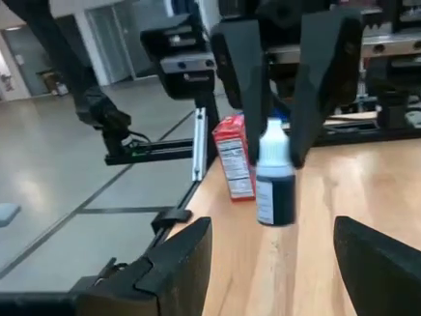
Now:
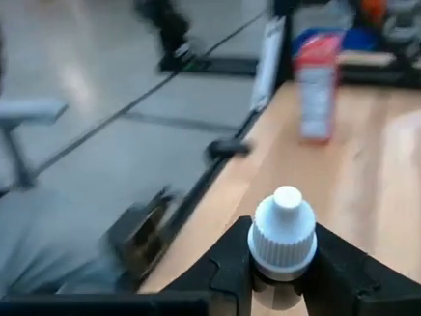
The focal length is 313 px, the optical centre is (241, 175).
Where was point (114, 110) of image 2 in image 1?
[70, 209]
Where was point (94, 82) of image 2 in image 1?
[48, 184]
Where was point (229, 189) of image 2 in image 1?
hidden
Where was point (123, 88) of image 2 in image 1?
[79, 186]
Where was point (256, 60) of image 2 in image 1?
[191, 141]
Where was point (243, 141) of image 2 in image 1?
[184, 209]
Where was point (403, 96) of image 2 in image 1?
[315, 152]
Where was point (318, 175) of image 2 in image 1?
[248, 226]
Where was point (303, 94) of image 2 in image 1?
[225, 161]
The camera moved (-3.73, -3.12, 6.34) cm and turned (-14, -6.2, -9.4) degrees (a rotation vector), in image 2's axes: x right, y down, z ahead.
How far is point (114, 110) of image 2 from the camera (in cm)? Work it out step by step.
Same point in image 1: (70, 209)
Lens distortion: small
Without the rotation = (70, 209) rotated by (14, 6.2, 9.4) degrees = (113, 108)
Parallax in y = 108 - 110 = -2 px, too small to triangulate
Depth ≈ 246.0 cm
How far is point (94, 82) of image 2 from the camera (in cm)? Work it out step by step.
Same point in image 1: (48, 184)
Lens distortion: small
Without the rotation = (48, 184) rotated by (14, 6.2, 9.4) degrees = (94, 80)
Parallax in y = 80 - 82 = -2 px, too small to triangulate
Depth ≈ 300.4 cm
